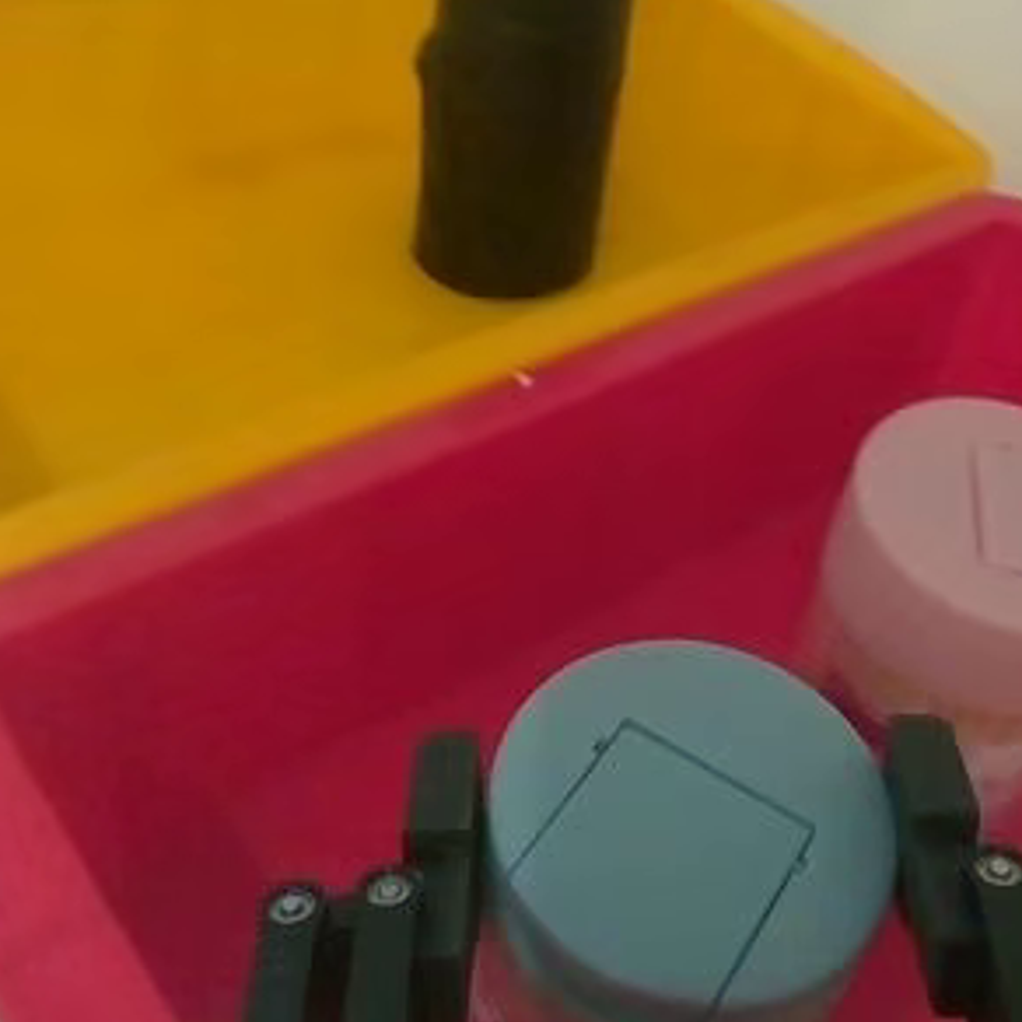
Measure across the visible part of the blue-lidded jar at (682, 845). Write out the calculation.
Real span ≈ 4.7 cm
Edges: (491, 845), (894, 845)
Apparent span = 894 - 491 = 403 px
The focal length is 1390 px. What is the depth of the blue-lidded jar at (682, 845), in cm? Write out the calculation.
Distance from the camera = focal length × real span / apparent span = 1390 × 4.7 / 403 = 16.2 cm
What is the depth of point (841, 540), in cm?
21.6
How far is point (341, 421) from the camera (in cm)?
22.5
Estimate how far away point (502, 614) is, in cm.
26.6
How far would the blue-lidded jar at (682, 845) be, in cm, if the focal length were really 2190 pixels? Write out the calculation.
Distance from the camera = focal length × real span / apparent span = 2190 × 4.7 / 403 = 25.5 cm
